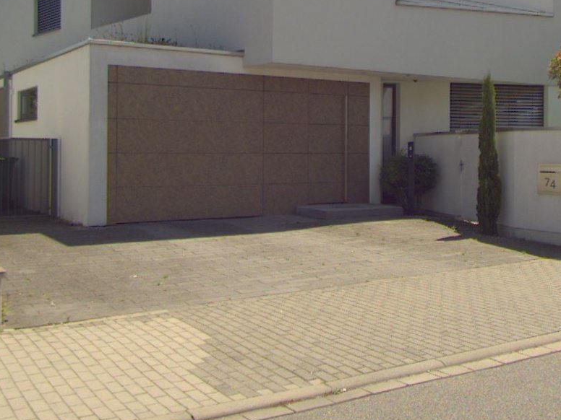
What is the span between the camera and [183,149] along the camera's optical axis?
40.2 ft

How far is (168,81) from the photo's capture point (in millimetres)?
11979

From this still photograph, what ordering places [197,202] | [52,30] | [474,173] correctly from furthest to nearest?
1. [52,30]
2. [197,202]
3. [474,173]

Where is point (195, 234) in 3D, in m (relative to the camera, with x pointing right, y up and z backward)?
(-1.26, -0.34, -10.64)

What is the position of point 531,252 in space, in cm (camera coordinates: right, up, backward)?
(341, -56, -971)

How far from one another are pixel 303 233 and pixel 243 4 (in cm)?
432

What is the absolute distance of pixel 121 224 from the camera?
1138 cm

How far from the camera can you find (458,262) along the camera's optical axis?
9049 millimetres

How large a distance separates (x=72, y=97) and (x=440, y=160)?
23.0 ft

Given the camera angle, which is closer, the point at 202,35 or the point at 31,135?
the point at 31,135

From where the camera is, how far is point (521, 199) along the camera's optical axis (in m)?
11.3

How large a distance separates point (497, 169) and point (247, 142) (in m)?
4.41

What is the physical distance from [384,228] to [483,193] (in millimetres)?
1829

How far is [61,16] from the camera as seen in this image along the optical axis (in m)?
18.1

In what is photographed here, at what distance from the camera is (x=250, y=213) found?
42.2 feet

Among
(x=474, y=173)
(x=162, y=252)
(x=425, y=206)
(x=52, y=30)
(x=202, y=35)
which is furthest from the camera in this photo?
(x=52, y=30)

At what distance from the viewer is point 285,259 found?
8.93 meters

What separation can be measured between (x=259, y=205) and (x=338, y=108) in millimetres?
2502

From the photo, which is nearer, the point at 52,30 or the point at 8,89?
the point at 8,89

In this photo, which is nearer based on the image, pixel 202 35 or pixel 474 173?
pixel 474 173

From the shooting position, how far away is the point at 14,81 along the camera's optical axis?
15446mm

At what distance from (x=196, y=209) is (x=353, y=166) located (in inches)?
139

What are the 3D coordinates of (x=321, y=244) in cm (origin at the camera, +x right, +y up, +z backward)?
(57, -45, -1001)
